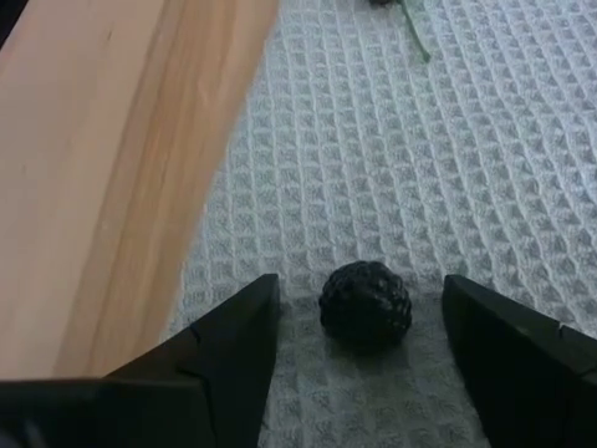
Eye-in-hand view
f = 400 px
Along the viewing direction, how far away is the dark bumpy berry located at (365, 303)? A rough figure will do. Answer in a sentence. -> The depth of the dark bumpy berry located at (365, 303) is 91 mm.
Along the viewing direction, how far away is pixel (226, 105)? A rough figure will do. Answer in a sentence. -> The depth of pixel (226, 105) is 149 mm.
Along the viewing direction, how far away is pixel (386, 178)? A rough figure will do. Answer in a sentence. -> The depth of pixel (386, 178) is 120 mm.
